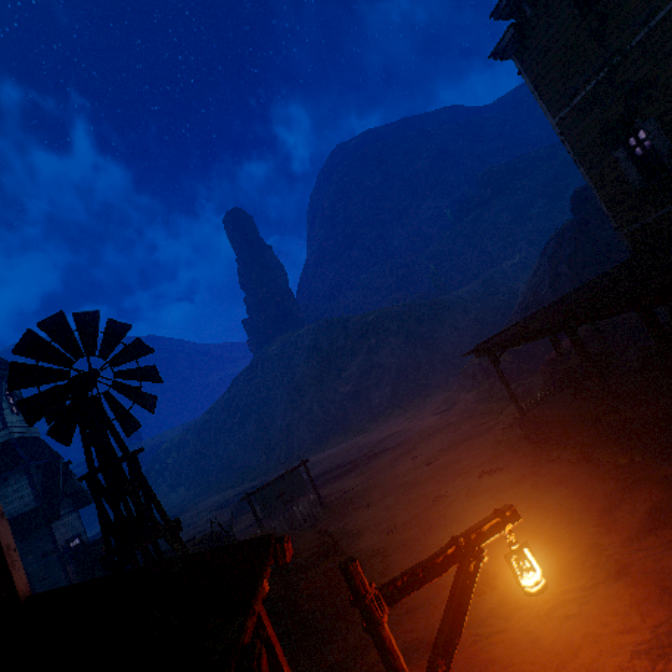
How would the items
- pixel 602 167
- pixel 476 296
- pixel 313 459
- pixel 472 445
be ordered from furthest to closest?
pixel 476 296 > pixel 313 459 > pixel 472 445 > pixel 602 167

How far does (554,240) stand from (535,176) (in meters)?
40.1

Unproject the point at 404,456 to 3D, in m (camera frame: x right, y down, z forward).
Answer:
(3.51, 6.02, 24.32)

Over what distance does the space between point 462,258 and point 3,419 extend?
66.6 m

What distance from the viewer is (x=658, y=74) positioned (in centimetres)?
1096

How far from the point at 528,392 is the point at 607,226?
14326 millimetres

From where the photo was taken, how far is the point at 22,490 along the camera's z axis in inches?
939

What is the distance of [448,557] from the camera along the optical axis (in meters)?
4.22

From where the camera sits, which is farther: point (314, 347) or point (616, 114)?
point (314, 347)

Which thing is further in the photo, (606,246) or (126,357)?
(606,246)

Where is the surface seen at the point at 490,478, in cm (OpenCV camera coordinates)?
(488, 444, 1515)

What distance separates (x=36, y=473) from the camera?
24736mm

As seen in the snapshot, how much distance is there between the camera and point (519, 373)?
29484mm

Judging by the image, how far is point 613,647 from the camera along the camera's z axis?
6601 millimetres

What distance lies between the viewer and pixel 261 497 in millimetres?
20662

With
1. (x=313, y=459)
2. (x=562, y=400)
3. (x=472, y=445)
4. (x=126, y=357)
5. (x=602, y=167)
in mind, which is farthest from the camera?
(x=313, y=459)

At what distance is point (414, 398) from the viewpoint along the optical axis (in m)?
43.8

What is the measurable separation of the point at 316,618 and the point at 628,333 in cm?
1811

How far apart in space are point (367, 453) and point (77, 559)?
16599 millimetres

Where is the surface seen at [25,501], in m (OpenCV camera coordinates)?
(-15.09, 8.02, 23.79)

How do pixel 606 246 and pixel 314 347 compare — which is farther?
pixel 314 347

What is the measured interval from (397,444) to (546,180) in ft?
184

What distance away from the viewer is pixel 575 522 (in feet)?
33.2
